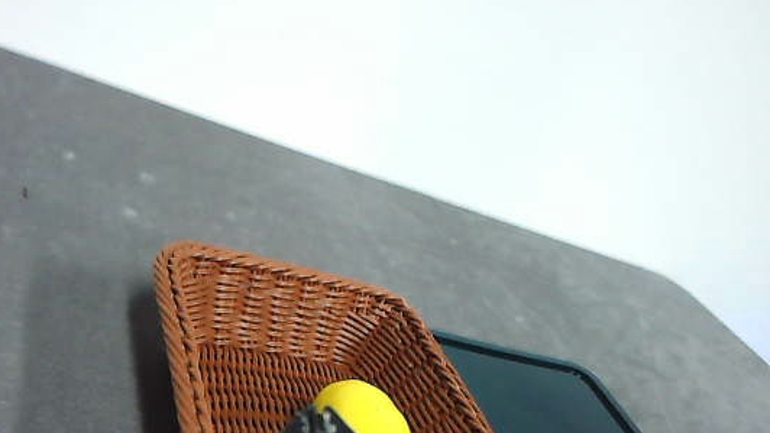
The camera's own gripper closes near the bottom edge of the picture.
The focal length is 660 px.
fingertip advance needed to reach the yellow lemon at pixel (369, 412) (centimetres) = 19
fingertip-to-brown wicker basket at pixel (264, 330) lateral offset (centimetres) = left by 4
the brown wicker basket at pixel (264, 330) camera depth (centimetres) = 44
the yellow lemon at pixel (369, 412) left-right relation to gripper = right
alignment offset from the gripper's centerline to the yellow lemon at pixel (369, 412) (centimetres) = right by 3 / down by 11
